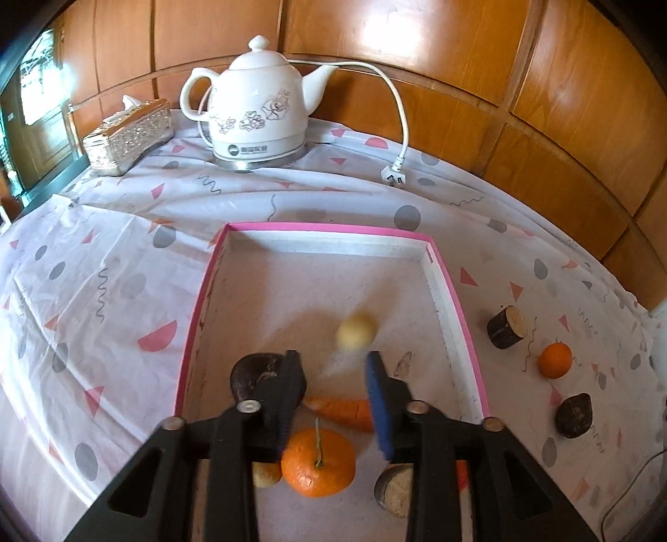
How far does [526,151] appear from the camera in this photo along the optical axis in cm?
28.7

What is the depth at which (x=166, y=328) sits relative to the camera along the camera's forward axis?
0.172 m

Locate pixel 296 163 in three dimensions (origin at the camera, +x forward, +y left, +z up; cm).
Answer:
(33.8, 5.1, 18.4)

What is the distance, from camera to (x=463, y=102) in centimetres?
28.1

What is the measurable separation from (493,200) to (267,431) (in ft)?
1.431

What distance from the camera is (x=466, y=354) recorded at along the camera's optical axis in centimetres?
16.1

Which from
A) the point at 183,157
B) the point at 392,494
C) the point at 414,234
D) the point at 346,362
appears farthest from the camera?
the point at 183,157

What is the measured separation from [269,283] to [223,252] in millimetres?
47

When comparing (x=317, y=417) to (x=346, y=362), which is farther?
(x=346, y=362)

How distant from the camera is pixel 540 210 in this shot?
0.345 m

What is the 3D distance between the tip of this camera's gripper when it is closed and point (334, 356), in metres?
0.046

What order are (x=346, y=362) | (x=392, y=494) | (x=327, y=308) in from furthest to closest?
(x=327, y=308) → (x=346, y=362) → (x=392, y=494)

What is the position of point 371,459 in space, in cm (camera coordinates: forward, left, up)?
(13.5, -2.5, -10.6)

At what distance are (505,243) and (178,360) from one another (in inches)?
14.98

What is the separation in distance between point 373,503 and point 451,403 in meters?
0.091

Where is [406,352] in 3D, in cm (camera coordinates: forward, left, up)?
(18.3, -5.6, -4.6)

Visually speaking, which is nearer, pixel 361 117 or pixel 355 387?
pixel 355 387

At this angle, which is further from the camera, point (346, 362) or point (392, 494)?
point (346, 362)

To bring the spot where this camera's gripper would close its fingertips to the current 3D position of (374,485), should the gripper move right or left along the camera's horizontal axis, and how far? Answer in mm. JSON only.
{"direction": "right", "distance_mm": 27}

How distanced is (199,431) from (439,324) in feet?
0.625

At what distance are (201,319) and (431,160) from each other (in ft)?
1.287

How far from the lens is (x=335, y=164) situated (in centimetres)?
34.6

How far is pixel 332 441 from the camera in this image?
116 millimetres

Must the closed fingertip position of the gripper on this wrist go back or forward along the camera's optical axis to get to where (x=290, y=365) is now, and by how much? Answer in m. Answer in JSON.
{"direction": "back", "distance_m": 0.029}

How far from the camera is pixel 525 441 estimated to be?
0.482 ft

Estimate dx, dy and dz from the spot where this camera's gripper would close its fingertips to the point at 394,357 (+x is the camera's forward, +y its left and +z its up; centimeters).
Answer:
(4.9, -4.7, -1.5)

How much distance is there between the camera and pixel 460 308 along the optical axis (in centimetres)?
17.9
